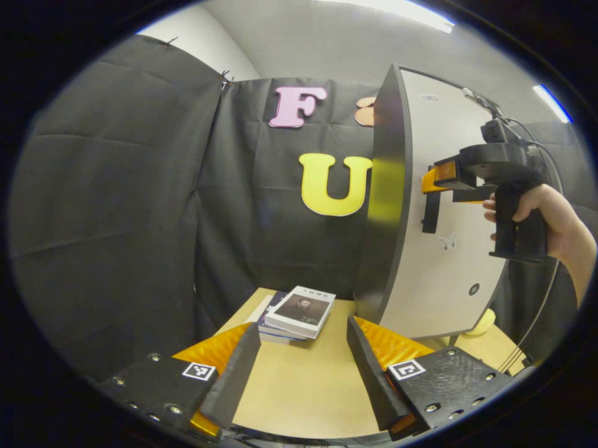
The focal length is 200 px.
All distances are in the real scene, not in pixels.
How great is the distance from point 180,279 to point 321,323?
689mm

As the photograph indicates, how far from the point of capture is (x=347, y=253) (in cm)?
91.6

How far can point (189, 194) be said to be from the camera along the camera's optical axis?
2.824 feet

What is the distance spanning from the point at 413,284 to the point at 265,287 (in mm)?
777

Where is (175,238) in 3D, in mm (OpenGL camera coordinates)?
(-566, -71, -789)

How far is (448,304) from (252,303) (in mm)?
770

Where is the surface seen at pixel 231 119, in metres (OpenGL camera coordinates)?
(-0.373, 0.653, -0.911)

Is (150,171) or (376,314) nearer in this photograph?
(376,314)

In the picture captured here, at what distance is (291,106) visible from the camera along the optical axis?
3.019 feet

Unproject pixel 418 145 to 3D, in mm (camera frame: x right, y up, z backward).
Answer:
(260, 197, -345)

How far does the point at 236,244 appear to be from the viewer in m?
0.96

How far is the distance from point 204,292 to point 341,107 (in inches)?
55.69

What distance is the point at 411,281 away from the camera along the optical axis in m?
0.39

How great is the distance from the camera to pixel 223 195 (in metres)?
0.92

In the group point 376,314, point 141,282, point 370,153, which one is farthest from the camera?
point 370,153

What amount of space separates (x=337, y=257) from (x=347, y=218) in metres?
0.22

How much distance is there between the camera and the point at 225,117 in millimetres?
901

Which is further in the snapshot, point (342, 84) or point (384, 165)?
point (342, 84)

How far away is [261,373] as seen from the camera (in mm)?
413

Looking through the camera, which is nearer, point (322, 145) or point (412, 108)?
point (412, 108)

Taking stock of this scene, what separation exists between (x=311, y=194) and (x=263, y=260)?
17.06 inches

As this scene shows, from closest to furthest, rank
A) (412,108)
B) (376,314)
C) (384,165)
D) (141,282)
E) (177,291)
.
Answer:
(412,108) < (376,314) < (384,165) < (141,282) < (177,291)

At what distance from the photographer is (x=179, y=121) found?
0.71 m
